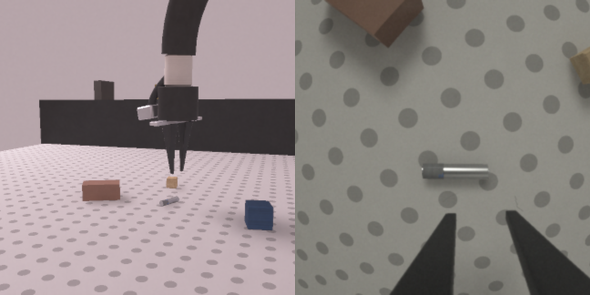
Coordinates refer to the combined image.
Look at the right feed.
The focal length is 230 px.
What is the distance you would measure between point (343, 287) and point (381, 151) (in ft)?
0.490

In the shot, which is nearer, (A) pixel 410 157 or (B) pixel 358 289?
(A) pixel 410 157

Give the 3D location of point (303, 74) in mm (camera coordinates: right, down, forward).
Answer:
(-112, -57, 154)

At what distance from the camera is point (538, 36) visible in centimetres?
14.1

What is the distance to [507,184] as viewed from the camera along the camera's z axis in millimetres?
160

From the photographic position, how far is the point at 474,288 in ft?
0.580

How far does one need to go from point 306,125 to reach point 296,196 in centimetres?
6.3

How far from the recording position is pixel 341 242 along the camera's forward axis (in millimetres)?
175

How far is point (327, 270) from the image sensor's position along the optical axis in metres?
0.183

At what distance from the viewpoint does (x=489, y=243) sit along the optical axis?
168mm

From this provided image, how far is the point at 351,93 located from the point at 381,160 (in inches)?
2.07

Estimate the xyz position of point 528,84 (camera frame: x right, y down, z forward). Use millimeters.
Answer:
(59, -44, 148)

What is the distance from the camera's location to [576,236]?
6.47 inches

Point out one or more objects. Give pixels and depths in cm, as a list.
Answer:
- battery (455, 171): 14.9 cm

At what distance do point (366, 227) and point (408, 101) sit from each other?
10.4cm

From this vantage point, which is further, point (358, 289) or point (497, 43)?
point (358, 289)

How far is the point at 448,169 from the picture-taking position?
15.0cm
